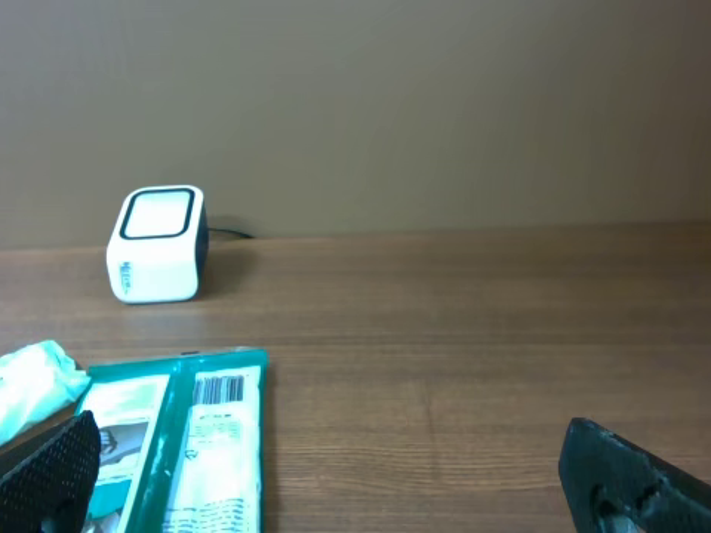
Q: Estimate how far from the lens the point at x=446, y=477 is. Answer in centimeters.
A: 29.7 centimetres.
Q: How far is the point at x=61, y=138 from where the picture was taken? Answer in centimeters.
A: 55.5 centimetres.
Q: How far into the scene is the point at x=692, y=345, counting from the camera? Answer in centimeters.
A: 41.3 centimetres.
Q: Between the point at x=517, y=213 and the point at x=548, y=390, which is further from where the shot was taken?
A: The point at x=517, y=213.
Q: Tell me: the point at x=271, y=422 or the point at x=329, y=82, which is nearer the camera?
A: The point at x=271, y=422.
